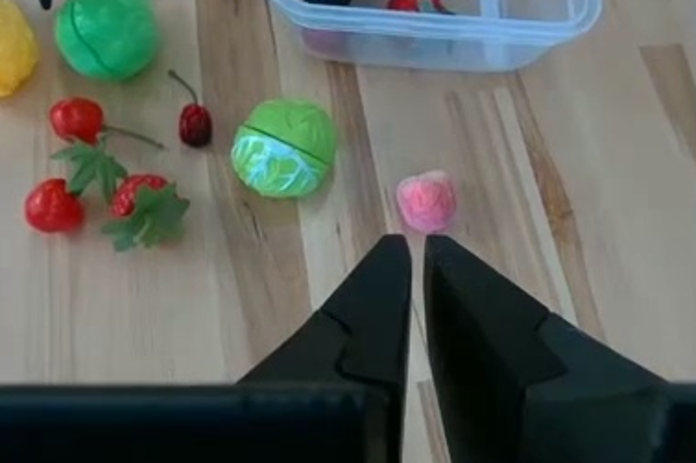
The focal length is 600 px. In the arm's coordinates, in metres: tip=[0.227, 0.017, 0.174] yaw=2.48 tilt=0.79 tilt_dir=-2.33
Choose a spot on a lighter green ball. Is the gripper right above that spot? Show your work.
Lighter green ball: pixel (283, 148)
Spot straight below the gripper: (357, 376)
Gap right in the image ≈ -0.038 m
Gap up in the image ≈ 0.098 m
Image right, in the arm's axes = (cos(yaw), sin(yaw)) = (cos(2.48), sin(2.48)) = (-0.789, 0.614)
Image up, in the arm's axes = (-sin(yaw), cos(yaw)) = (-0.614, -0.789)
Move = gap right × image right + gap up × image up = -0.038 × (-0.789, 0.614) + 0.098 × (-0.614, -0.789) = (-0.030, -0.101) m
New position = tip + move = (0.227, 0.017) + (-0.030, -0.101) = (0.197, -0.084) m
Distance to move = √((-0.030)² + (-0.101)²) = 0.105 m
Lined up (within 0.02 m)? 0.105 ≥ 0.02, so no
